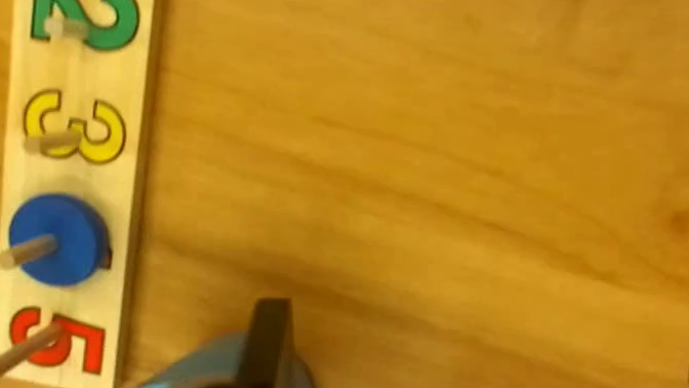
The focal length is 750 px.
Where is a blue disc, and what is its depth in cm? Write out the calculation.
Pixel: (54, 215)
Opposite edges: (40, 195), (79, 282)
Size in the image = √((79 − 40)² + (282 − 195)²) = 95 px
Physical size ≈ 3.8 cm
Distance = focal length × physical size ÷ size in the image = 750 × 3.8 ÷ 95 = 30.0 cm
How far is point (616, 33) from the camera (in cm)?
28.5
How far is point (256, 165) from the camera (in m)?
0.309
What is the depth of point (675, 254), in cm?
30.0
